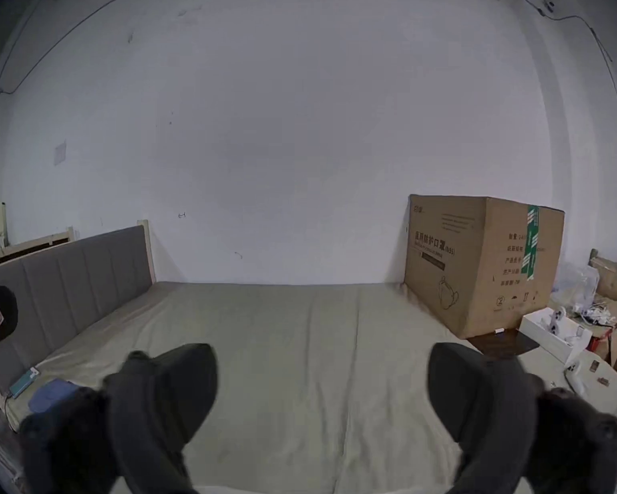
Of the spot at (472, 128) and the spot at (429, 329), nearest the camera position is the spot at (429, 329).
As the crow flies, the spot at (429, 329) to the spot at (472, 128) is 115 cm.
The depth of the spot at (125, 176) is 110 cm.
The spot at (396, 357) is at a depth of 60 cm.
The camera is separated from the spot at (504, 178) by 102 cm.
